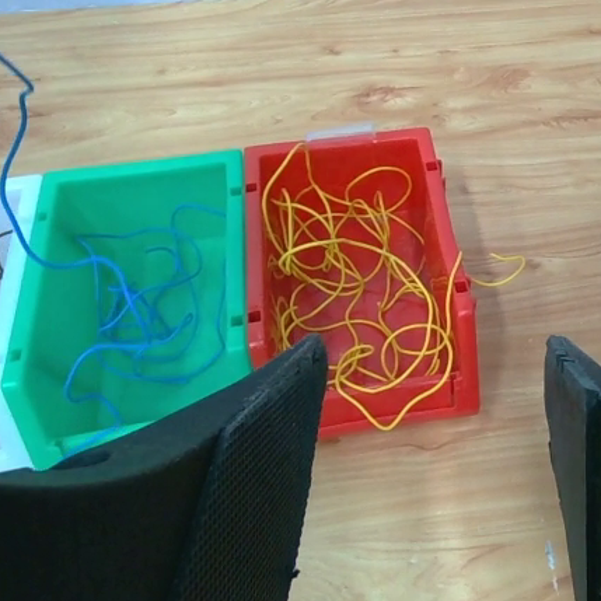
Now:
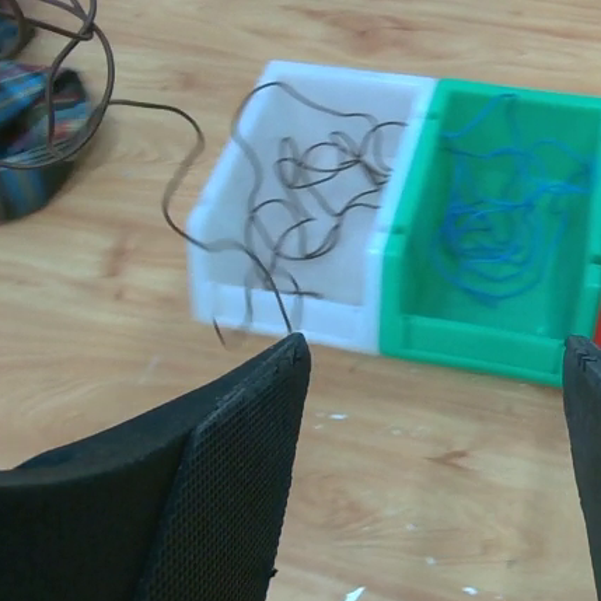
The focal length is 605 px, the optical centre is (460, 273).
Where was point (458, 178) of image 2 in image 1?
[116, 265]
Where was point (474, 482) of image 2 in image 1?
hidden
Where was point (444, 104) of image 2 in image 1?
[53, 200]
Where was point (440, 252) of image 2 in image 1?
[111, 350]
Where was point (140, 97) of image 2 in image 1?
out of view
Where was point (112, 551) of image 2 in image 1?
on the gripper
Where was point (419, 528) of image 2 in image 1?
out of view
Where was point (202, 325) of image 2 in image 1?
out of view
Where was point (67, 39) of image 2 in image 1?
out of view
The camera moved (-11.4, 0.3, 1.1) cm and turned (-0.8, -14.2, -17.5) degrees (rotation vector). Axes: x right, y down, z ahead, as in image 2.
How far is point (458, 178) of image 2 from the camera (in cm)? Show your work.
Match in image 1: (116, 265)
Lens distortion: small
Without the rotation = (116, 265) rotated by (0.8, 14.2, 17.5) degrees = (308, 186)
Disparity in x = 308 - 458 = -150 px
Pixels from centre = 308 - 460 = -152 px
Depth = (focal length × move right - pixels from centre × move ahead) / disparity = (605 × (-11.4) - (-152) × 1.1) / (-150) = (-6897 - (-167.2)) / (-150) = -6729.8 / (-150) = 44.9 cm
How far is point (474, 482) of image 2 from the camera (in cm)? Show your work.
Match in image 1: hidden, so can't triangulate
Depth ≈ 35.0 cm
